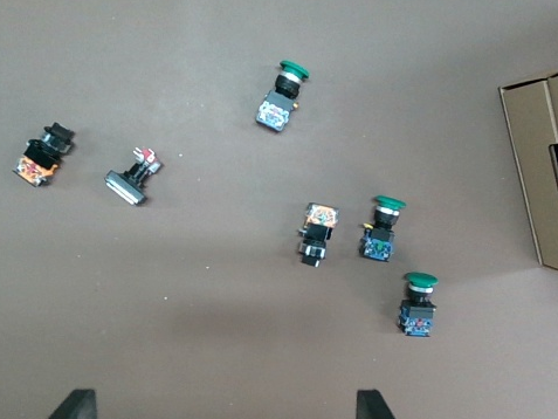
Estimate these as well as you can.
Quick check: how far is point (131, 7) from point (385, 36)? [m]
0.305
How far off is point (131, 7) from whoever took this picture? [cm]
53.3
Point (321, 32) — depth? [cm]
55.7
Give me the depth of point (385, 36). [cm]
56.5
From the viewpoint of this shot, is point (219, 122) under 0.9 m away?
Yes.
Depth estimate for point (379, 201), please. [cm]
56.7
